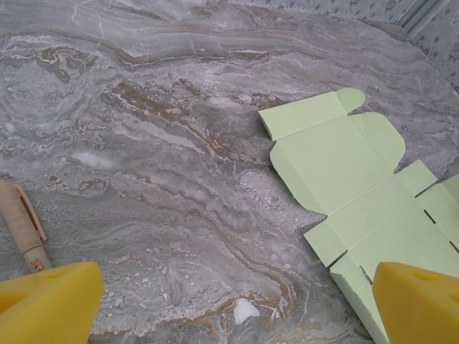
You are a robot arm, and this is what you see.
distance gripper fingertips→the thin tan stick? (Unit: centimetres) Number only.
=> 18.1
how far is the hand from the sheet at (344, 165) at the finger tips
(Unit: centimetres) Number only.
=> 29.3
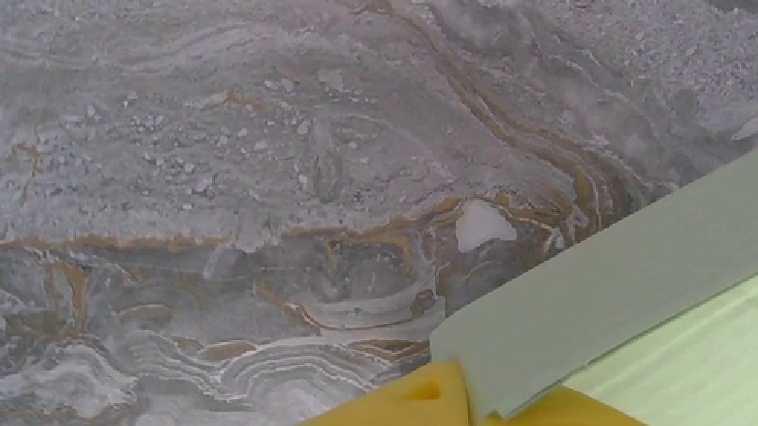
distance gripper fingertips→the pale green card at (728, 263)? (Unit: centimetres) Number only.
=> 4.3
